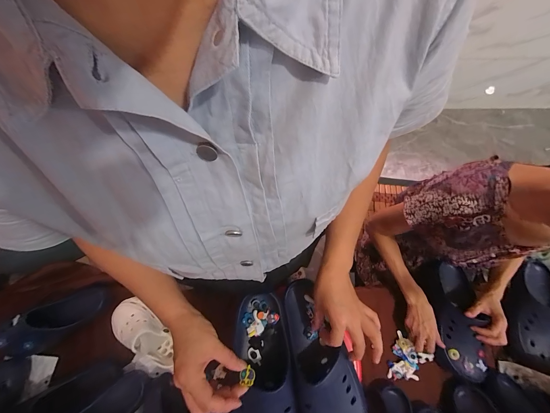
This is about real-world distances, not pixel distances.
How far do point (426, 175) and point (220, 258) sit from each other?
171.2 centimetres

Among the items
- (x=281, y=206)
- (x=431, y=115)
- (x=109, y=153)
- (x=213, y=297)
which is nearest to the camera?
(x=109, y=153)

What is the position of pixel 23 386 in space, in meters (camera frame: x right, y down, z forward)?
(-0.669, 0.481, 0.658)

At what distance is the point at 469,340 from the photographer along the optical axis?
0.626 meters

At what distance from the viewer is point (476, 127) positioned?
172.7cm

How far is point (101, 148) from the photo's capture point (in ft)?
0.528

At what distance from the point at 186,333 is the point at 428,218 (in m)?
0.515

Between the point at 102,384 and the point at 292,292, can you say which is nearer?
the point at 292,292

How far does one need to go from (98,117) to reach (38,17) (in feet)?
0.183

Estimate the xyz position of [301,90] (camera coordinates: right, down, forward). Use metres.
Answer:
(0.017, -0.077, 0.162)

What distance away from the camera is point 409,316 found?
66.5 centimetres

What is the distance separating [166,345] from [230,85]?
0.743 m

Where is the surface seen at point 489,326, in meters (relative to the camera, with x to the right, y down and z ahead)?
(0.527, 0.295, 0.605)

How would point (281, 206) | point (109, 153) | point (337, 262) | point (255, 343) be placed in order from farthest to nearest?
point (255, 343) → point (337, 262) → point (281, 206) → point (109, 153)

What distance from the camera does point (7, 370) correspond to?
64.0cm

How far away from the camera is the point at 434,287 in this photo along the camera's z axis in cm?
72.4

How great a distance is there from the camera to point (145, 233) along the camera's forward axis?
0.209 metres

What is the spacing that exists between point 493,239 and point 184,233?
639 millimetres

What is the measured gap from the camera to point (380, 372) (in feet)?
2.218

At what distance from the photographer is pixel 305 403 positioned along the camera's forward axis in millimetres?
389

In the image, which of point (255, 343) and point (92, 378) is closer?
point (255, 343)

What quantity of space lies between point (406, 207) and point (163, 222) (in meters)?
0.528
